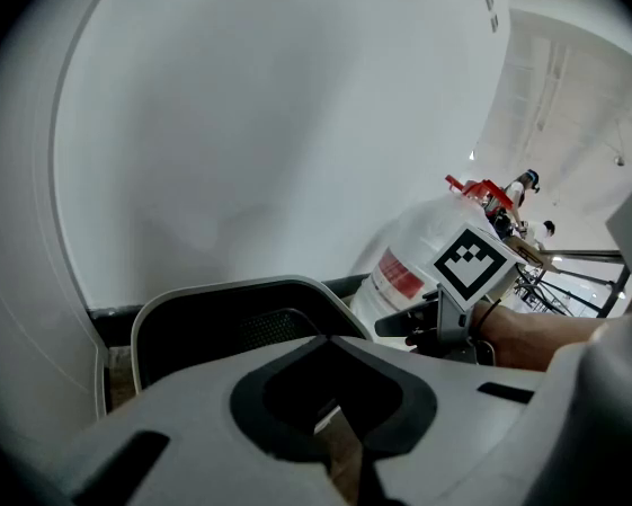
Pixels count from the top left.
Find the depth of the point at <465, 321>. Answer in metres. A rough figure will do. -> 0.12
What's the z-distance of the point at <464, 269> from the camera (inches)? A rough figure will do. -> 5
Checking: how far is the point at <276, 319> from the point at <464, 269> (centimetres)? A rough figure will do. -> 28
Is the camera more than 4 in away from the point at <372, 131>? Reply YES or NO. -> YES
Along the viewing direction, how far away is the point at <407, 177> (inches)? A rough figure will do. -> 16
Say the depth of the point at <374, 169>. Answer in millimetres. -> 329
